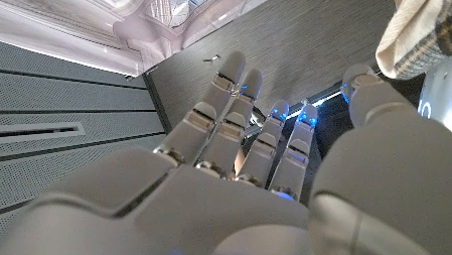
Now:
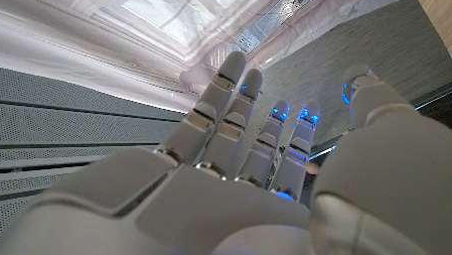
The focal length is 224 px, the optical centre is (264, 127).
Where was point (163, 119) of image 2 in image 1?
[106, 83]
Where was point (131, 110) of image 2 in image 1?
[62, 71]
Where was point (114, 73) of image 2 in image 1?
[14, 15]
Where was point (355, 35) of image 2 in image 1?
[316, 0]
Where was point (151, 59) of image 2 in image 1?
[69, 2]
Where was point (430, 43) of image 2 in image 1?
[384, 14]
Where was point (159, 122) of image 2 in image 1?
[101, 86]
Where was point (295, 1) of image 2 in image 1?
out of view
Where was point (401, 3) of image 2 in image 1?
out of view
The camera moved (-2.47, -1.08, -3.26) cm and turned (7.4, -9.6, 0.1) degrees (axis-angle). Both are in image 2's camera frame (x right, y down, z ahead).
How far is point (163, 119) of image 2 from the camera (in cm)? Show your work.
Same point in image 1: (106, 83)
Lens distortion: small
Without the rotation = (106, 83) rotated by (-7.4, 9.6, -0.1) degrees = (159, 115)
Shift in x = 159 − 163 = -4 px, too small to triangulate
Estimated depth ≈ 186.2 cm
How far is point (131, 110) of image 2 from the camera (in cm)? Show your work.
Same point in image 1: (62, 71)
Lens distortion: small
Without the rotation = (62, 71) rotated by (-7.4, 9.6, -0.1) degrees = (125, 106)
Shift in x = 125 − 131 = -6 px, too small to triangulate
Estimated depth ≈ 163.4 cm
